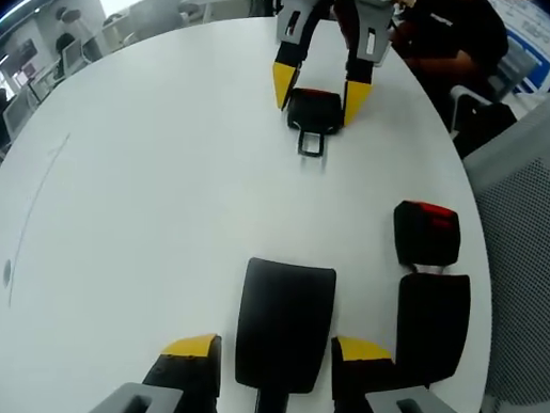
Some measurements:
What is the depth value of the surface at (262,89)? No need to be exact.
Around 239 mm.
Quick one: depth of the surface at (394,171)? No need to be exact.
Around 185 mm.
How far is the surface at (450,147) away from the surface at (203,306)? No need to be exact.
Around 304 mm.
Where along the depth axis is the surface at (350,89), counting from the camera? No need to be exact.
Around 173 mm.
